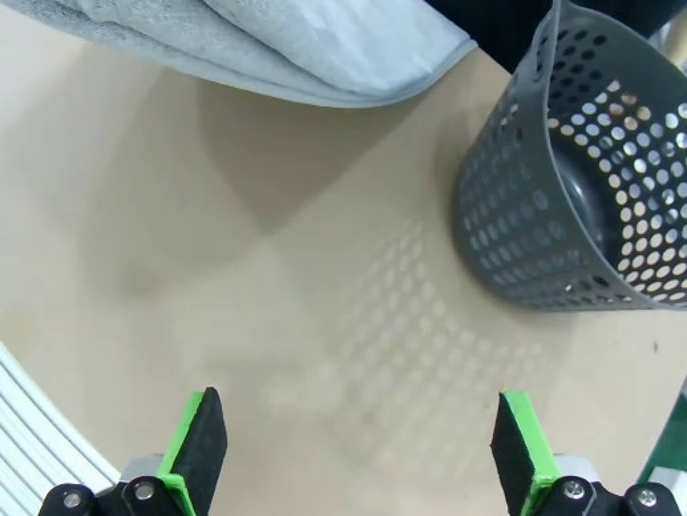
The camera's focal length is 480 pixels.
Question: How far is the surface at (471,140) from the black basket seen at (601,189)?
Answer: Approx. 15.3 centimeters

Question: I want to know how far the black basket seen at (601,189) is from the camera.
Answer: Approx. 46.3 centimeters

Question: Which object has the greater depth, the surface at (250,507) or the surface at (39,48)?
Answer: The surface at (39,48)

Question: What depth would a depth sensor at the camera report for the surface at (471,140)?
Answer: Approx. 49.0 centimeters

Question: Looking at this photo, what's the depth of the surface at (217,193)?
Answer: Approx. 42.7 centimeters

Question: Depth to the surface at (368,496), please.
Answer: Approx. 38.8 centimeters

